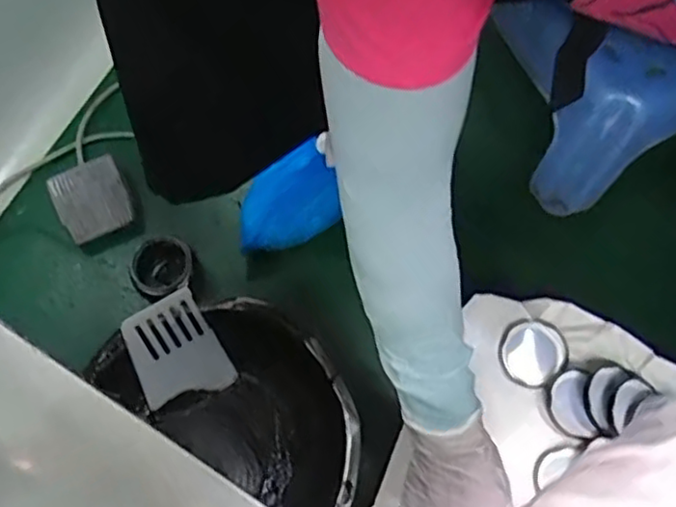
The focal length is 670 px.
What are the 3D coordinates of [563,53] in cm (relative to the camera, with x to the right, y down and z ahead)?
(15.8, -14.1, 48.6)

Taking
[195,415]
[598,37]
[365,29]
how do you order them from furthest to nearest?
1. [195,415]
2. [598,37]
3. [365,29]

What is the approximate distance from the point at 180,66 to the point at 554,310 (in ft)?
1.400

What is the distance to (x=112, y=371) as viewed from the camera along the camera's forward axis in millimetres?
610

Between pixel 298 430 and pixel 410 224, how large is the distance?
0.342 metres

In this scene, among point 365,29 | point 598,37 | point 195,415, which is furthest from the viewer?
point 195,415

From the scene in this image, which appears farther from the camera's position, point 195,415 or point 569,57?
point 195,415

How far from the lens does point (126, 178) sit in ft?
2.258

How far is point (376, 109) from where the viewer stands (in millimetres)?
340

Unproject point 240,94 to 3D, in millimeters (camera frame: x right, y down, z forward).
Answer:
(-77, -125, 529)

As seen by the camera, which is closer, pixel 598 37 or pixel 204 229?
pixel 598 37

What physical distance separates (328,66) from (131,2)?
6.23 inches

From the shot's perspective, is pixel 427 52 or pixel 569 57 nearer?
pixel 427 52

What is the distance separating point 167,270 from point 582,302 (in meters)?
0.424

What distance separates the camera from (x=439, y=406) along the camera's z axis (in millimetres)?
460

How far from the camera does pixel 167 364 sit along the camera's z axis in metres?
0.628

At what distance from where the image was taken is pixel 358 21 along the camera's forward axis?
0.283 metres

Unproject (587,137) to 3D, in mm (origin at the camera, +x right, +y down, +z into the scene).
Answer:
(225, -105, 625)

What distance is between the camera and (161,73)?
46.4 cm

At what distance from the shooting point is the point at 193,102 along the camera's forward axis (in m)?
0.501

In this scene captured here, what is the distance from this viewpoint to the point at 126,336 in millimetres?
605

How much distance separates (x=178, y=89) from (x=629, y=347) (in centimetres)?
48.3

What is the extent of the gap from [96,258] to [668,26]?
58.4 centimetres
